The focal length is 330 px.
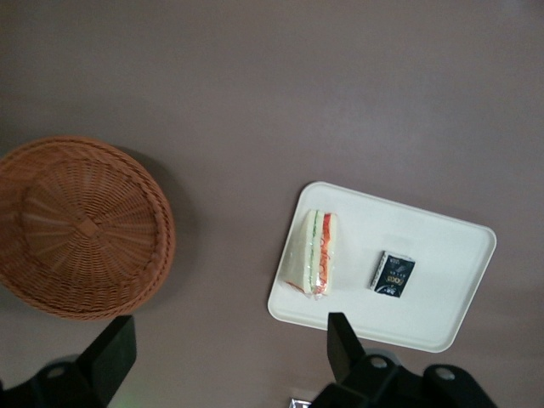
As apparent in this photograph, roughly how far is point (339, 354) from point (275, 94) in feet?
1.521

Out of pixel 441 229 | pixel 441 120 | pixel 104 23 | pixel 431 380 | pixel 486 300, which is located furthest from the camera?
pixel 486 300

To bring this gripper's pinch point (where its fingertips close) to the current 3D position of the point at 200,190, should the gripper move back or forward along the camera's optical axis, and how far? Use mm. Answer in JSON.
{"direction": "forward", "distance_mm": 388}

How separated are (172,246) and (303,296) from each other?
25.3 centimetres

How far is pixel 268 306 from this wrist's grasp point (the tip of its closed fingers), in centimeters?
45.8

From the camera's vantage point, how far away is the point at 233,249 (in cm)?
58.0

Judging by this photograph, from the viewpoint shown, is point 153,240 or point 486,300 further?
point 486,300

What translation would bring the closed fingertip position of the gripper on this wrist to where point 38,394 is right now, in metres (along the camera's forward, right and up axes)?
(-0.074, -0.052, 0.002)

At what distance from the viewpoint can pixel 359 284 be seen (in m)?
0.606

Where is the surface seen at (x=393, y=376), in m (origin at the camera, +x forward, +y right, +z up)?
(0.098, 0.036, -0.051)

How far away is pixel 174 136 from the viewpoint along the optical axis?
52.8 centimetres

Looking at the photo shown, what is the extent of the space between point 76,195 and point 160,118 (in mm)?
183

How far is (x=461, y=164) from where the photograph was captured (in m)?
0.566

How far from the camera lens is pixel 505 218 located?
0.594 metres

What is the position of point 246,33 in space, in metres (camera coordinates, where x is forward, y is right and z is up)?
(0.500, -0.043, 0.267)

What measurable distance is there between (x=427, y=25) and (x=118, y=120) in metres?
0.507

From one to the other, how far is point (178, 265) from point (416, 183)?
0.440 meters

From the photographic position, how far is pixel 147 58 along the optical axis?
1.638 feet

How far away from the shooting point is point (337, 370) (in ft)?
0.421

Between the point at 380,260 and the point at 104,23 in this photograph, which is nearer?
the point at 104,23

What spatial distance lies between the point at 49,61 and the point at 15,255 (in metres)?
0.310

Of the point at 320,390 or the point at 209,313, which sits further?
the point at 320,390

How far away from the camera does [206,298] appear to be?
1.965 feet

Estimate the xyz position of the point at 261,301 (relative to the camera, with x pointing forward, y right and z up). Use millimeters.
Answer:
(607, -24, -171)

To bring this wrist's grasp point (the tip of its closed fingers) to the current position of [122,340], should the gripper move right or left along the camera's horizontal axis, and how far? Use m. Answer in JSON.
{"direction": "left", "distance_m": 0.048}

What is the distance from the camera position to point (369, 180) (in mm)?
564

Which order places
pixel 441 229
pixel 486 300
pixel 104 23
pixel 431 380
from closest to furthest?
1. pixel 431 380
2. pixel 104 23
3. pixel 441 229
4. pixel 486 300
